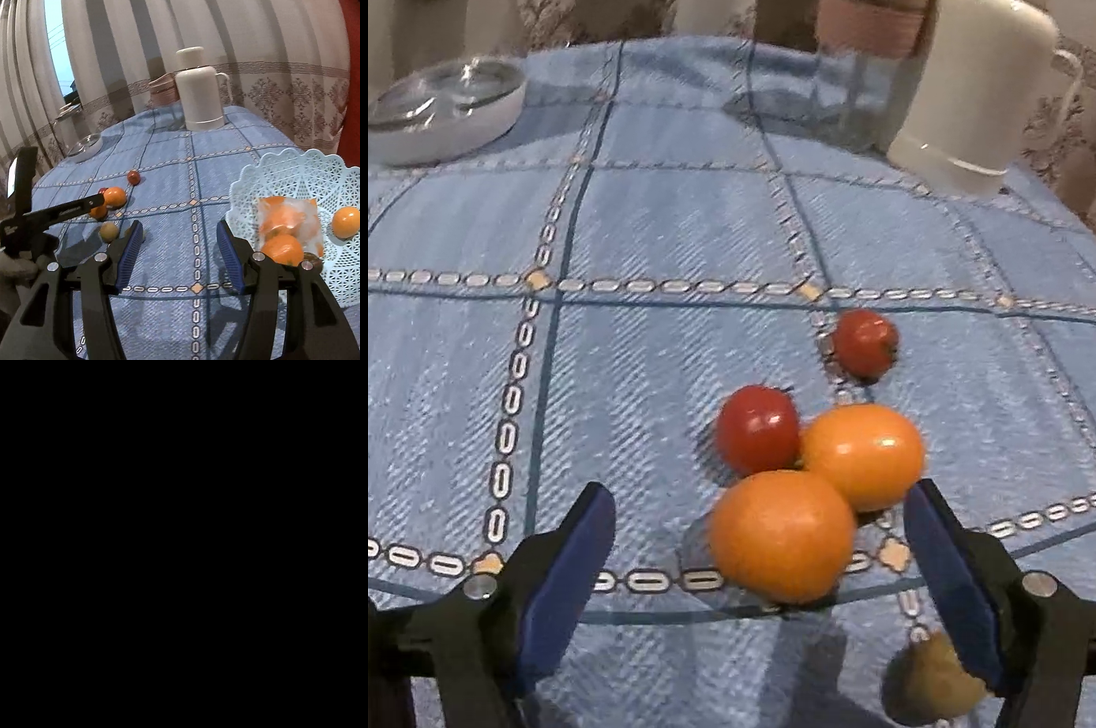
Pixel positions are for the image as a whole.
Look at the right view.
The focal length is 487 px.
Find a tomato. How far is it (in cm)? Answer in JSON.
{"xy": [757, 427], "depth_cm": 14.6}
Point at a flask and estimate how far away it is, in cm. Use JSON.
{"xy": [982, 58], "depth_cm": 29.4}
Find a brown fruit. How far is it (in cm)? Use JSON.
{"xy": [927, 688], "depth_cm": 10.2}
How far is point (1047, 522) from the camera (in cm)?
16.2
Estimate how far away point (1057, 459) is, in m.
0.185
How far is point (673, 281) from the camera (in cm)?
21.8
